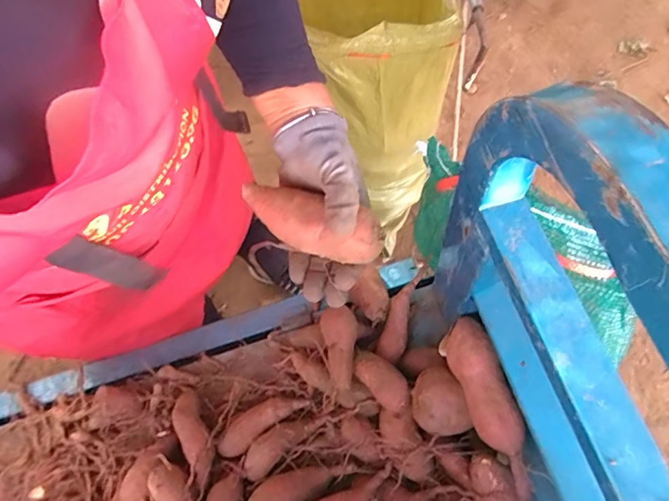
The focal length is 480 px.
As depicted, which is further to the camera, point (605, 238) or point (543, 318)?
point (543, 318)

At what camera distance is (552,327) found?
318 millimetres

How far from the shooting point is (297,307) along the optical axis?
0.688 m

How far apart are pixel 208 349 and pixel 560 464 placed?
0.455 meters

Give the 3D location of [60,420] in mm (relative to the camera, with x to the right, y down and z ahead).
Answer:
(-349, 219, 636)

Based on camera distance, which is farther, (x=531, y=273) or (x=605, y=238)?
(x=531, y=273)

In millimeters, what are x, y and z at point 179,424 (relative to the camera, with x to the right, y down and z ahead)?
(-185, 209, 585)

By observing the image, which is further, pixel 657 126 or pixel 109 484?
pixel 109 484

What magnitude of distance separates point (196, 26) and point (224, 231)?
0.412 metres

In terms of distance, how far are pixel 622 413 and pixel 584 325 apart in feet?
0.195

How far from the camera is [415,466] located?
1.742 feet

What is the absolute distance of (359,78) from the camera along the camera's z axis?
32.86 inches

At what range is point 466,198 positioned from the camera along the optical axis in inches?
15.16

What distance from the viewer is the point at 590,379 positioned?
0.303 m

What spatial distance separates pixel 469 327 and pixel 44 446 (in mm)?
554

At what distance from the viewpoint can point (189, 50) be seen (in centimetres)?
30.0

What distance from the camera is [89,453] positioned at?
0.605m

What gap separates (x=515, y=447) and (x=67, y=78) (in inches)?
18.95

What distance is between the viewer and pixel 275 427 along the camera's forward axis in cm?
56.7

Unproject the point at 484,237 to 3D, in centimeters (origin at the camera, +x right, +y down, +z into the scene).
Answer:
(11.9, -1.1, 36.8)

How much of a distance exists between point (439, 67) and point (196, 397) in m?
0.675

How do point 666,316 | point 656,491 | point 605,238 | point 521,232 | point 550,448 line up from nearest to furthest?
1. point 666,316
2. point 605,238
3. point 656,491
4. point 521,232
5. point 550,448

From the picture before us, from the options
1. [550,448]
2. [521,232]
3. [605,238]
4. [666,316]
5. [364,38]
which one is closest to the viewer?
[666,316]
